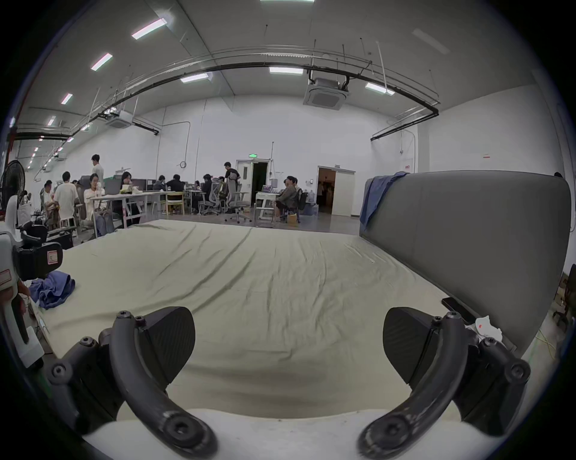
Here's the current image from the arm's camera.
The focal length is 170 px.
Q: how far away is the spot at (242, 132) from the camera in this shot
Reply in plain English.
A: I'd say 6.43m.
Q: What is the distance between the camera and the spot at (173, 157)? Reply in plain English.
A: Looks like 6.50m.
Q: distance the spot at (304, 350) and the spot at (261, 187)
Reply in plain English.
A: approx 7.16m
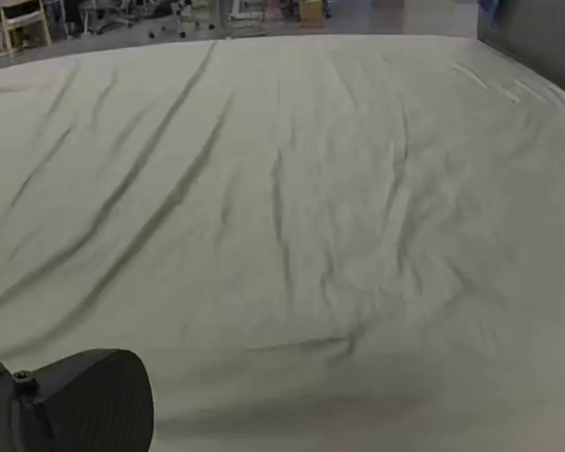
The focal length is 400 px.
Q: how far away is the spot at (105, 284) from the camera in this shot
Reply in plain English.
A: I'd say 0.41m.
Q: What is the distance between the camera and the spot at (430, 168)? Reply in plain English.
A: Looks like 0.54m.
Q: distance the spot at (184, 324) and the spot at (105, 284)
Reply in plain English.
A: approx 0.11m
